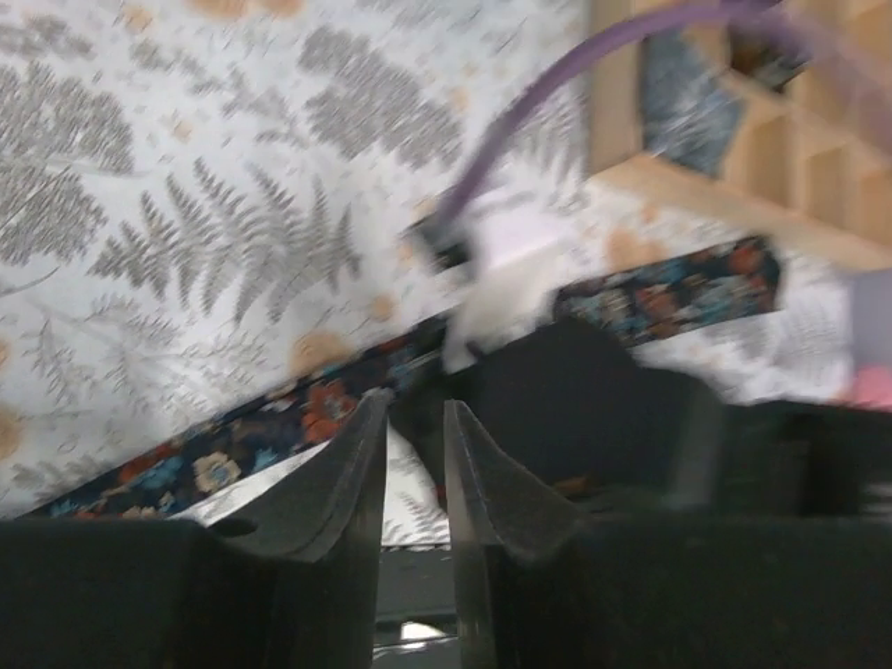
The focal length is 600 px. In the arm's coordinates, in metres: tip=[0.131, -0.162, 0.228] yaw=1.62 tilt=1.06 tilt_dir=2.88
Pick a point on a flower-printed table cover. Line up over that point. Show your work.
Flower-printed table cover: at (138, 174)
Where the gripper would land: (237, 409)
Gap right in the picture ≈ -0.059 m
Gap up in the picture ≈ 0.131 m
Picture right, in the arm's axes = (cos(yaw), sin(yaw)) = (cos(1.62), sin(1.62)) = (-0.049, 0.999)
Picture up, in the arm's axes = (-sin(yaw), cos(yaw)) = (-0.999, -0.049)
Move = gap right × picture right + gap up × picture up = -0.059 × (-0.049, 0.999) + 0.131 × (-0.999, -0.049) = (-0.128, -0.065) m
Target = tip + move = (0.131, -0.162) + (-0.128, -0.065) = (0.003, -0.227) m
Distance to move = √((-0.128)² + (-0.065)²) = 0.144 m
Lined up before the move (within 0.02 m)? 0.144 ≥ 0.02, so no
